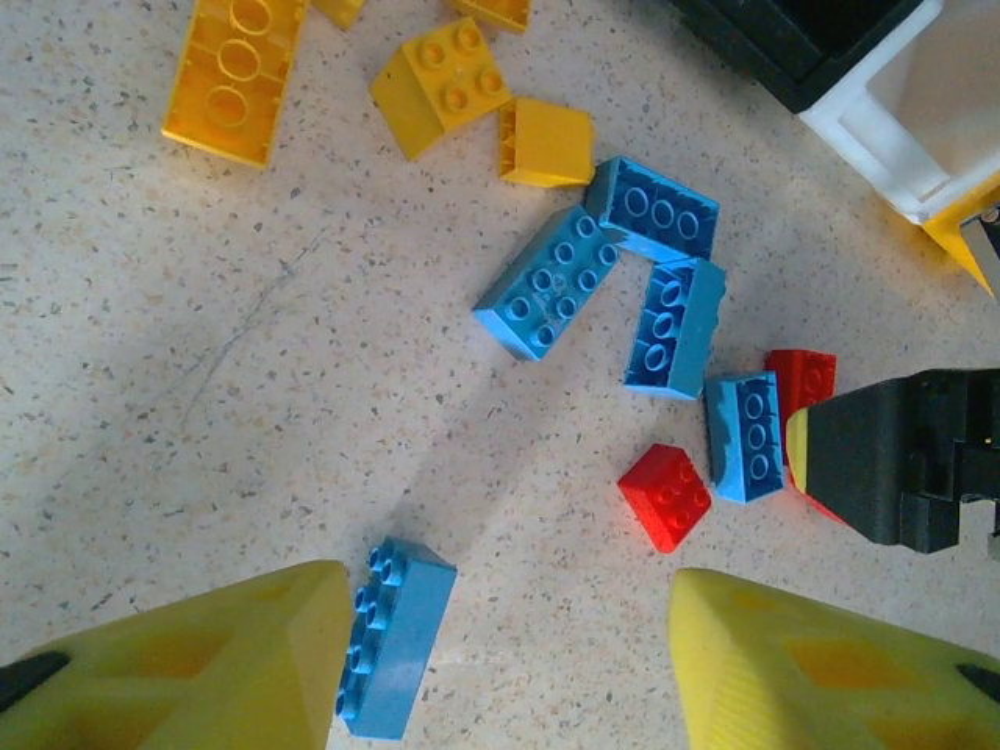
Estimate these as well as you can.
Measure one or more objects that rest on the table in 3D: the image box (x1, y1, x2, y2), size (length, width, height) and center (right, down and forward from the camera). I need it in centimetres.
1. yellow toy brick: [370, 17, 511, 159]; [3.4, 3.2, 4.2]; [-2.4, -10.5, 22.6] cm
2. blue toy brick: [473, 206, 620, 361]; [6.5, 3.5, 2.4]; [1.8, -3.9, 26.1] cm
3. blue toy brick: [584, 156, 719, 262]; [6.9, 3.8, 2.5]; [6.9, -7.3, 28.6] cm
4. red toy brick: [617, 444, 711, 553]; [4.4, 3.4, 2.2]; [8.0, 6.0, 29.8] cm
5. blue toy brick: [623, 258, 725, 400]; [6.7, 1.8, 3.1]; [8.3, -2.1, 29.2] cm

